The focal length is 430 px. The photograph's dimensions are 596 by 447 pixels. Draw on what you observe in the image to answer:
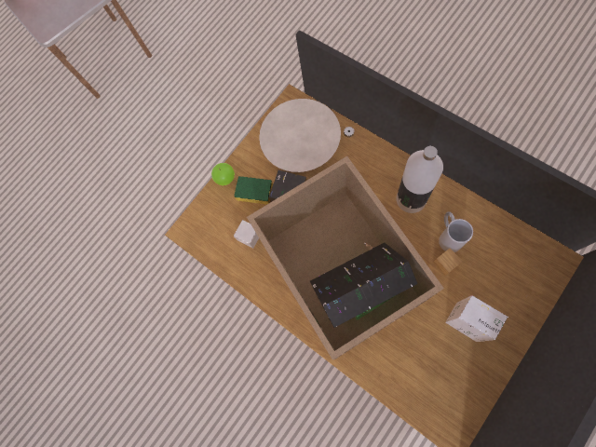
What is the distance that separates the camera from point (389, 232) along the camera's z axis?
108.7 centimetres

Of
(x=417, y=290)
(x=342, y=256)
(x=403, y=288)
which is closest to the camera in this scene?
(x=403, y=288)

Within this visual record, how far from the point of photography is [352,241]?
125.9 centimetres

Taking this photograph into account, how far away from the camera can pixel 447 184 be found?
1281 mm

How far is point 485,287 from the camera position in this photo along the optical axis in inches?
46.60

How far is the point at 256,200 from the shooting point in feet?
4.28

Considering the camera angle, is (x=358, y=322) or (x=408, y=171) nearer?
(x=408, y=171)

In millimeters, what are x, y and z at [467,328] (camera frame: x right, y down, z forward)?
(419, 260, 1070)

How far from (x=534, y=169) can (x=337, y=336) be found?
0.69m

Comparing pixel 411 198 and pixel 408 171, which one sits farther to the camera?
pixel 411 198

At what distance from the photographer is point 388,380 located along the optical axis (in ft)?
3.74

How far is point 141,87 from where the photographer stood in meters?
2.47

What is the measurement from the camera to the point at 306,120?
139.1cm

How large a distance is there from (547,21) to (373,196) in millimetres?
1966

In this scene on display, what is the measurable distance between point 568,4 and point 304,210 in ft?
7.00

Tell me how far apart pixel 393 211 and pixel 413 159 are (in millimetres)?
261

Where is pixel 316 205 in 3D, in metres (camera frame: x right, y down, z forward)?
(0.053, -0.053, 1.250)

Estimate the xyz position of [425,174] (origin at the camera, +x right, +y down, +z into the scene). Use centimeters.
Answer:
(30.3, -11.7, 102.9)

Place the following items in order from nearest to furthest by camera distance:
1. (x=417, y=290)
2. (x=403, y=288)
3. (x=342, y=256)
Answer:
(x=403, y=288), (x=417, y=290), (x=342, y=256)

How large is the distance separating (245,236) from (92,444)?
1.40m

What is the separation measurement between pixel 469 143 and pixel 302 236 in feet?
1.79

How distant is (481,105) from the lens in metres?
2.20
